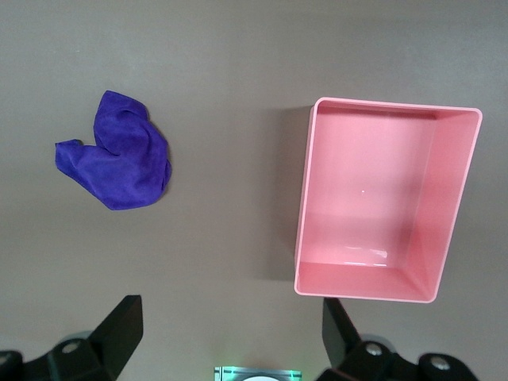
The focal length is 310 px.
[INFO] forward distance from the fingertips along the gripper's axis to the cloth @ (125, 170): 37.8 cm
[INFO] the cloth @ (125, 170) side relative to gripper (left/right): Left
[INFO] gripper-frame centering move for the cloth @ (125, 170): Left 21.1 cm, then up 5.4 cm
